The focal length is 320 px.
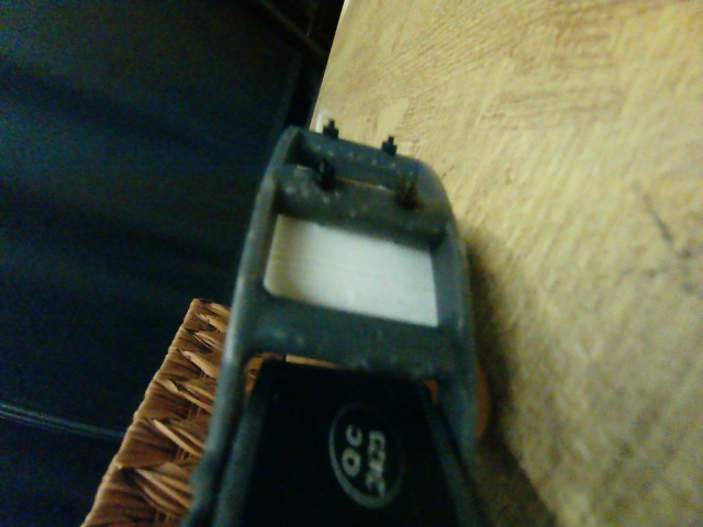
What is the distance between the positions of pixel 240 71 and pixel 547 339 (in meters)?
0.769

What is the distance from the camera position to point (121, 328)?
0.685m

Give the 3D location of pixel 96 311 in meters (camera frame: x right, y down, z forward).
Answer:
(-0.424, 0.148, 0.670)

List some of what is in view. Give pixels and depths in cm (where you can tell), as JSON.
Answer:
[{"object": "basket", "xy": [166, 440], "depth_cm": 15.5}, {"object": "orange toy", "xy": [480, 387]}]

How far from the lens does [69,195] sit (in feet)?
2.107

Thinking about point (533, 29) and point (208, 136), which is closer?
point (533, 29)

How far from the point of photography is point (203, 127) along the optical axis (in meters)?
0.697

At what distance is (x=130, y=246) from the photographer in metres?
0.683

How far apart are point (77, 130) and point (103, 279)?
28.6 cm

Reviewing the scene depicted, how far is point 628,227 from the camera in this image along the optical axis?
4.8 cm

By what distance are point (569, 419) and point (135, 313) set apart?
77.0 centimetres

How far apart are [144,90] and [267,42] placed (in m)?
0.270

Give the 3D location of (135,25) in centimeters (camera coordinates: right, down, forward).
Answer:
(-33.2, -39.9, 64.0)

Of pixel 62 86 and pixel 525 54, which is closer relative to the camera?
pixel 525 54

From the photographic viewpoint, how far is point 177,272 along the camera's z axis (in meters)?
0.716

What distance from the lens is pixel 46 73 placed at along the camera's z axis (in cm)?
60.8

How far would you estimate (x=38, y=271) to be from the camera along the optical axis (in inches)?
25.12
